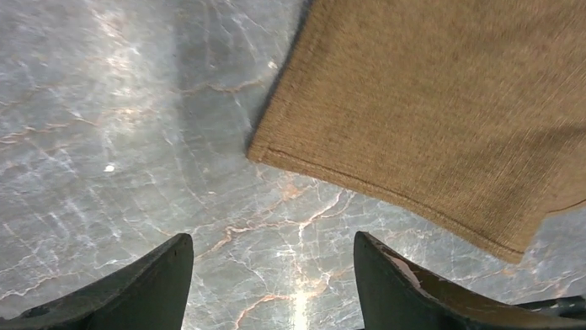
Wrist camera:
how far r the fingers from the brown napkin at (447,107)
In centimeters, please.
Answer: 14.5 cm, roughly.
